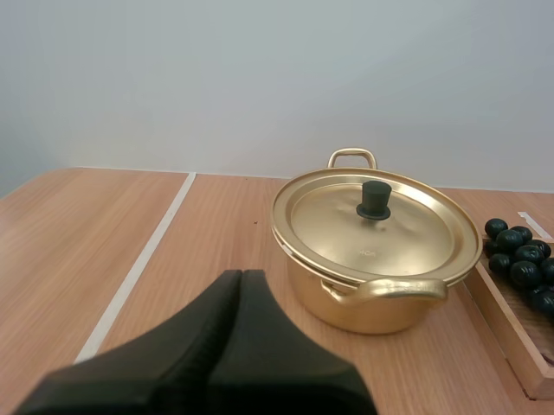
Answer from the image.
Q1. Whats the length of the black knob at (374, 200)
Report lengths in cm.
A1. Roughly 3.3 cm

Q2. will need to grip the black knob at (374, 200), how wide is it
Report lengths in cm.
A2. Roughly 2.1 cm

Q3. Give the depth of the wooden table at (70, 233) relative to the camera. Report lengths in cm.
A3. Roughly 36.8 cm

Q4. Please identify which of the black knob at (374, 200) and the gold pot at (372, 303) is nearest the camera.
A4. The gold pot

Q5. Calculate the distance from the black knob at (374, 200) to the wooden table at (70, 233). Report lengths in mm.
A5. Roughly 325 mm

